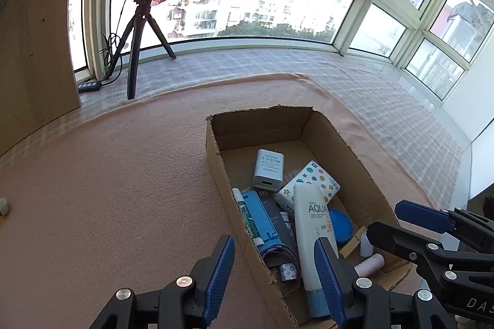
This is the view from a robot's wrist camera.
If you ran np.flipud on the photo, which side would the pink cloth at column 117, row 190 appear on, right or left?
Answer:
left
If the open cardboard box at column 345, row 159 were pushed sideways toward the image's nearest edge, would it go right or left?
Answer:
right
